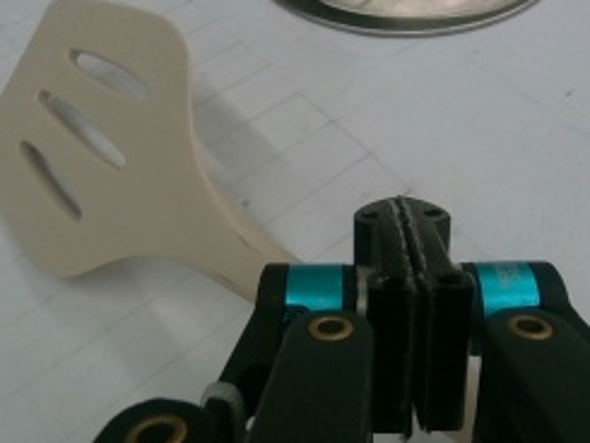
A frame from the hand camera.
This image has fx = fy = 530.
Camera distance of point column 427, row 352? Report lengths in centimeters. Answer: ~7.5 centimetres
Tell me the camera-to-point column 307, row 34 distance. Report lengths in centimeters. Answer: ~21.0 centimetres
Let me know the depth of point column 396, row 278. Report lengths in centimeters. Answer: ~7.7 centimetres
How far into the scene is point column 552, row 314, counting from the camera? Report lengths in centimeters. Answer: ~7.0 centimetres
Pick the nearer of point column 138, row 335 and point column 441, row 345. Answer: point column 441, row 345
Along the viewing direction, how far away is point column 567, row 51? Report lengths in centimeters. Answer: ~18.9 centimetres
